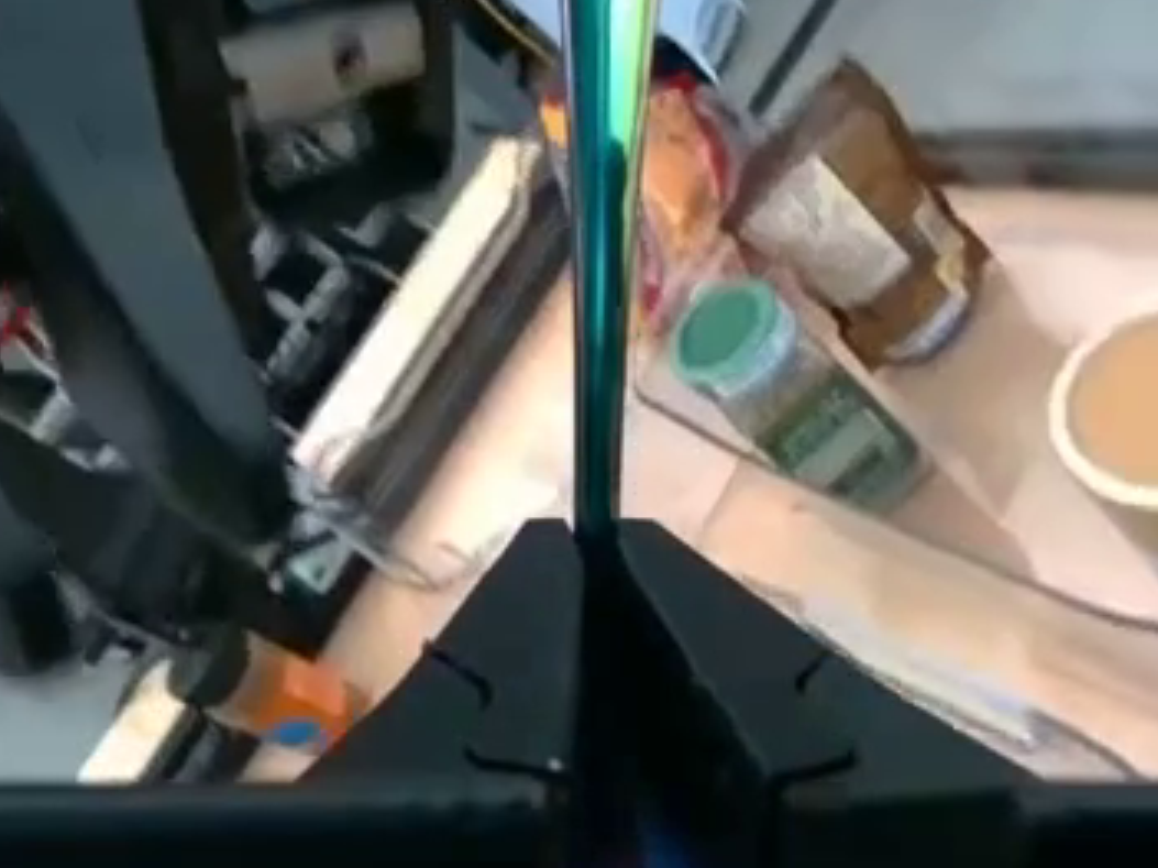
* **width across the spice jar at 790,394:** 0.04 m
